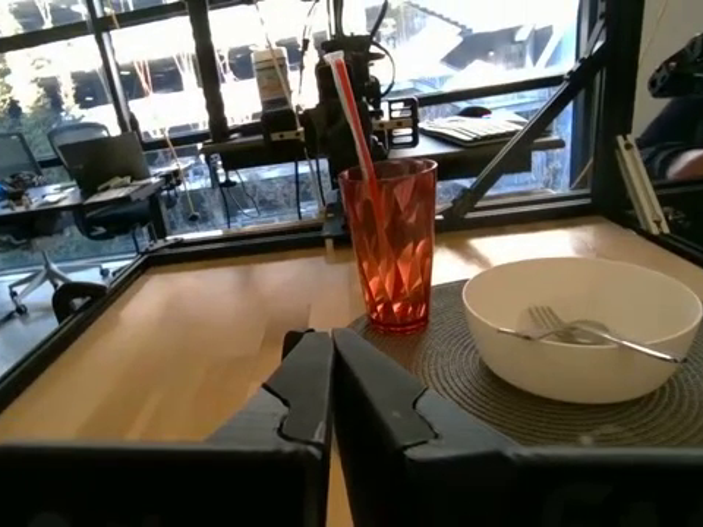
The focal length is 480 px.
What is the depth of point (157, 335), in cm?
57.8
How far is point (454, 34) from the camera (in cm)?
308.8
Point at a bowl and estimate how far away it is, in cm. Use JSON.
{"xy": [615, 293], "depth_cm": 40.5}
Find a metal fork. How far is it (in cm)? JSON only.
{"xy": [544, 316], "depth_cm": 43.6}
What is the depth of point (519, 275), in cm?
44.2
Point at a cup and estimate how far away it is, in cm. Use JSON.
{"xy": [388, 210], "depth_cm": 42.7}
